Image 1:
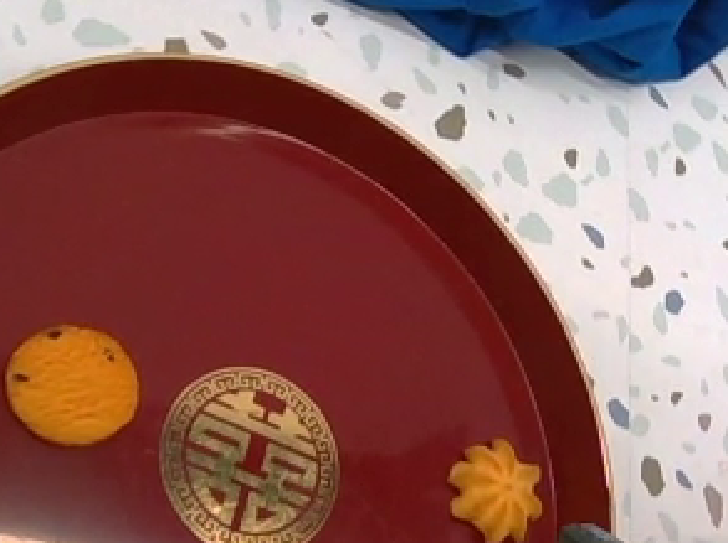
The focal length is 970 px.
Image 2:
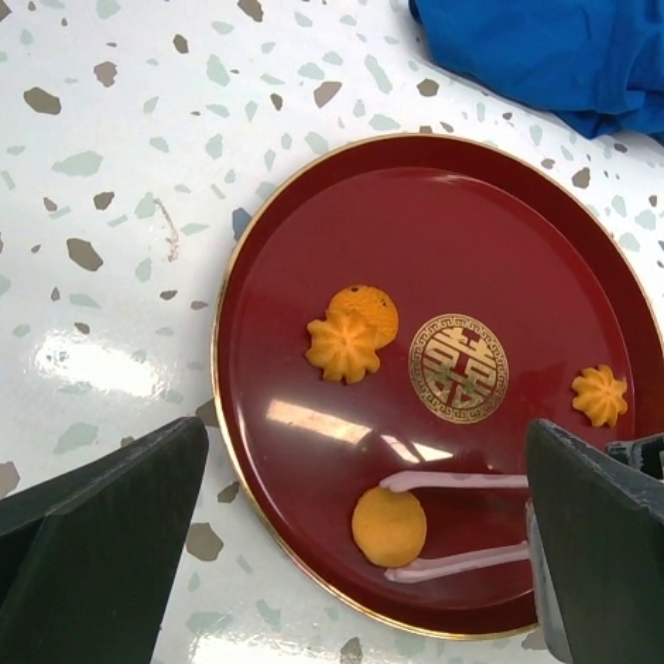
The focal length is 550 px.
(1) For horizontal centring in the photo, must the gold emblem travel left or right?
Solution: left
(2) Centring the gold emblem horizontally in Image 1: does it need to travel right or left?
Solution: right
